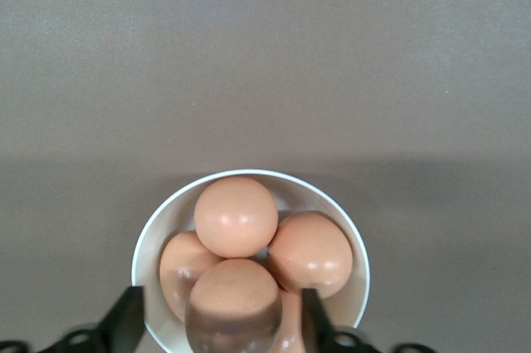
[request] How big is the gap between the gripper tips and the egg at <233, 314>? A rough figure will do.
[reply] 1 in away.
